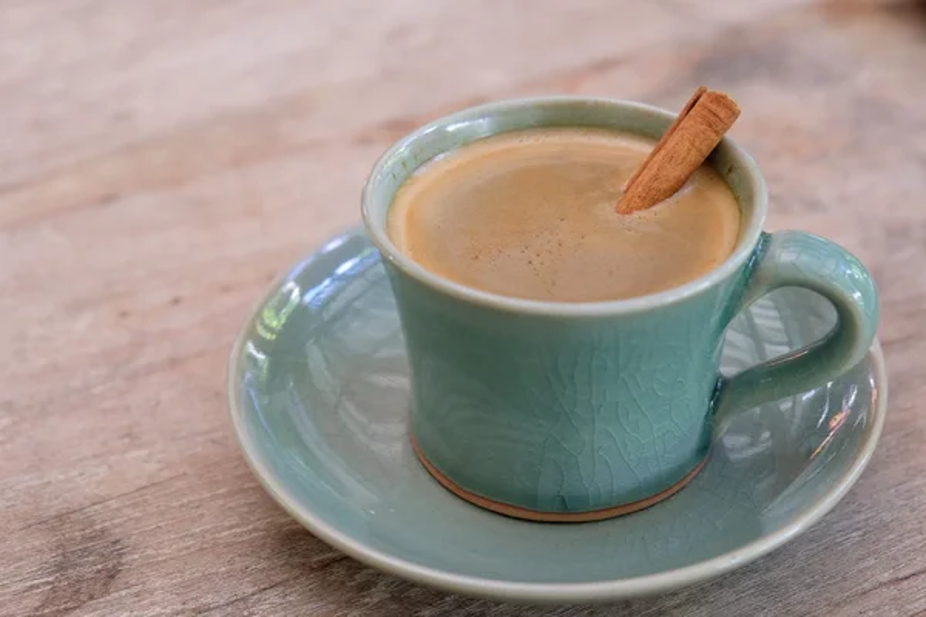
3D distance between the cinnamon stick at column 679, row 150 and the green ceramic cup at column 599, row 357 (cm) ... 5.9
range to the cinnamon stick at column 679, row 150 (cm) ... 33.6
